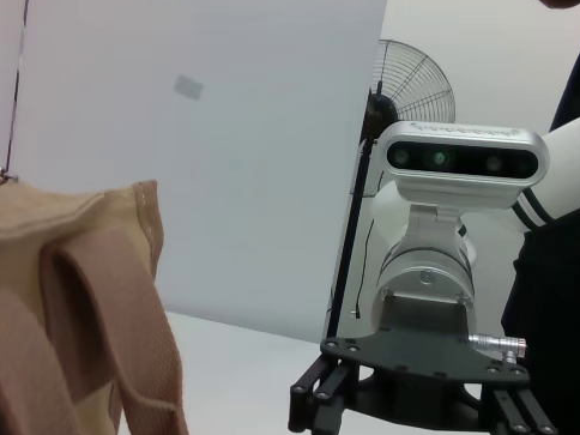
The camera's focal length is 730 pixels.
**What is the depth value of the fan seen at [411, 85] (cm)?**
249.6 cm.

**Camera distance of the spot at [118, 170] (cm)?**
89.5 cm.

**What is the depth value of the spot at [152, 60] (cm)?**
86.6 cm.

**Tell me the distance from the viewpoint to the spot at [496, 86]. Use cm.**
239.9 cm.

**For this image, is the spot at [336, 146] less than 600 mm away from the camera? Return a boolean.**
False

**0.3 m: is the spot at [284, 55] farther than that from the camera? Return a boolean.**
True

